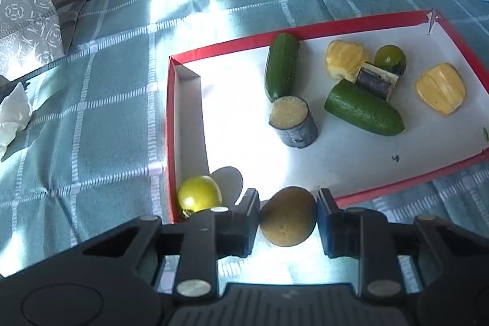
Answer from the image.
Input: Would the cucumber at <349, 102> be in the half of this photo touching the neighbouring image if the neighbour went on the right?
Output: yes
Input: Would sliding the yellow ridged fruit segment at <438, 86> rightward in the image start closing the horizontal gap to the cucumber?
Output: no
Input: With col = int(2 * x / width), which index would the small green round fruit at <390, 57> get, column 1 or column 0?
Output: column 1
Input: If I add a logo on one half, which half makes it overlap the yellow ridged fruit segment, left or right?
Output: right
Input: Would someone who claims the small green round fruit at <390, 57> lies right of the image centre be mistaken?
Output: no
